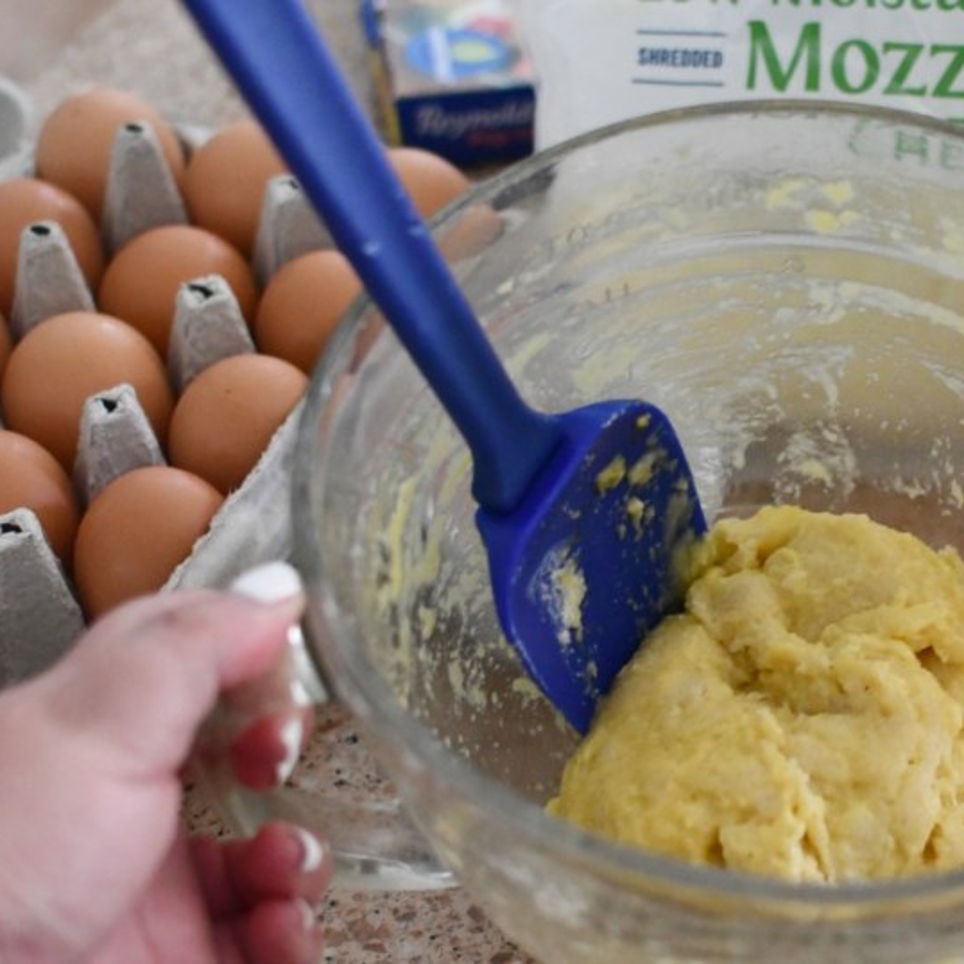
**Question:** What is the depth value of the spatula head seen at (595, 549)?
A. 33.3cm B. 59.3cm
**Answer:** B

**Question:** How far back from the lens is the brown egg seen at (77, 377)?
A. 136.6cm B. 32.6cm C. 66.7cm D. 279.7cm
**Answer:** C

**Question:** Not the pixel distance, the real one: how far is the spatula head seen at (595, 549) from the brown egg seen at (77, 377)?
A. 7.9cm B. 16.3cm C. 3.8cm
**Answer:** B

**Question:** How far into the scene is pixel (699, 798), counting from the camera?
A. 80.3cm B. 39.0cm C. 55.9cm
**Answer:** C

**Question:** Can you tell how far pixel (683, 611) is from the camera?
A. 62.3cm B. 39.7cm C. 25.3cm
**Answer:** A

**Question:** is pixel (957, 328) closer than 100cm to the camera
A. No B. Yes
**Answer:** B

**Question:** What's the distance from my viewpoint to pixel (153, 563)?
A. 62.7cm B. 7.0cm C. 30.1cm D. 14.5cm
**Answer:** A

